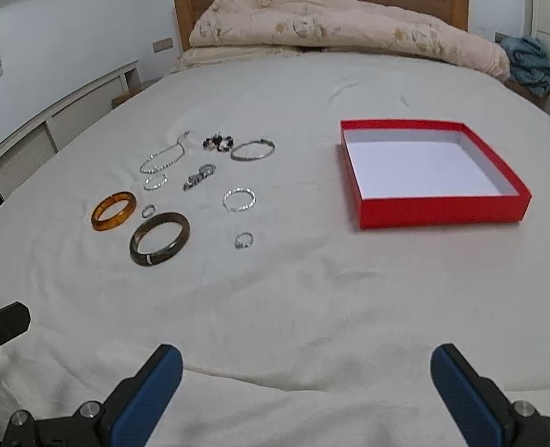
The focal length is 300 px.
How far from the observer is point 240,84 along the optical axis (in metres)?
0.876

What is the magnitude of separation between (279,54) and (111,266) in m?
1.384

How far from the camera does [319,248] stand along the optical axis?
277 mm

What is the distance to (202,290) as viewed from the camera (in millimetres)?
257

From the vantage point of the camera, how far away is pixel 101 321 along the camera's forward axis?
243 millimetres

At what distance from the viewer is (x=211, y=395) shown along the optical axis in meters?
0.176

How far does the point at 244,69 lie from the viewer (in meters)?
1.107

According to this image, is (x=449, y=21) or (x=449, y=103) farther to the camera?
(x=449, y=21)

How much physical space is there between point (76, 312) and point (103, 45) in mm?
2088

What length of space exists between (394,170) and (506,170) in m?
0.153

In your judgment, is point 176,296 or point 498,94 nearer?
point 176,296

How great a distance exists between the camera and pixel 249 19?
1325 mm

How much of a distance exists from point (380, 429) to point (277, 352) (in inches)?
3.65

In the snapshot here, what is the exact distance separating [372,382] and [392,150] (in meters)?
0.334

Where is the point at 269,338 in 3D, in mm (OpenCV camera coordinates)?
(-5, 87, 211)

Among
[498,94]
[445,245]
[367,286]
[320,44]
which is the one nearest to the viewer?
[367,286]

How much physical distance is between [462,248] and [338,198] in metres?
0.149

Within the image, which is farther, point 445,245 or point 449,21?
point 449,21

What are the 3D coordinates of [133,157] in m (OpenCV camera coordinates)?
(-0.288, -0.139, 0.540)

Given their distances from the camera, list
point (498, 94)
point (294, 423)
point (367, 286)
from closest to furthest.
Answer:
point (294, 423)
point (367, 286)
point (498, 94)

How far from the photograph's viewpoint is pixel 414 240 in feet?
0.877

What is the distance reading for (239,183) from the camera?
388mm

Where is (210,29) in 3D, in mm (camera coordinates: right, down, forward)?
(-380, -1078, 1349)
